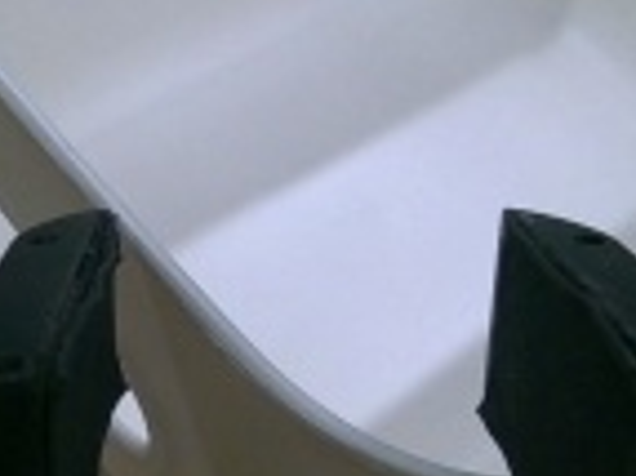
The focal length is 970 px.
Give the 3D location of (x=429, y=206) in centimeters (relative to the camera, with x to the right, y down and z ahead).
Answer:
(3.3, -1.0, 30.2)

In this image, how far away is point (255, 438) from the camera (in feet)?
0.32

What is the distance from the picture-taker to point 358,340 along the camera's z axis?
0.27 m

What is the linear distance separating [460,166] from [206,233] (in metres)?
0.09

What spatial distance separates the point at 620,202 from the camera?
0.32 meters

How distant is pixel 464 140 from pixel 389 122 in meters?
0.03

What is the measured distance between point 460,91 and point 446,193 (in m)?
0.04

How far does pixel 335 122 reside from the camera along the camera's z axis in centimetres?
31.2

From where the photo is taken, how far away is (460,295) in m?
0.29

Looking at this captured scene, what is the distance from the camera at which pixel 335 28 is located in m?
0.33

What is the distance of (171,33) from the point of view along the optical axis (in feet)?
0.97

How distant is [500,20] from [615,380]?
29.3cm

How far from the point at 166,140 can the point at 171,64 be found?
0.087 ft

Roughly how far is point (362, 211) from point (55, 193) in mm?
189

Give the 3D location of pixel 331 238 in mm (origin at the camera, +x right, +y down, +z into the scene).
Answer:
(3, 0, 287)

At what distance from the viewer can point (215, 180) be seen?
0.946 ft

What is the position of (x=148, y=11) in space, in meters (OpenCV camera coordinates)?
(-0.051, -0.067, 0.284)

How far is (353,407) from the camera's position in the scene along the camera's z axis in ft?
0.85

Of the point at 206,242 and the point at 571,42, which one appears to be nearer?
the point at 206,242
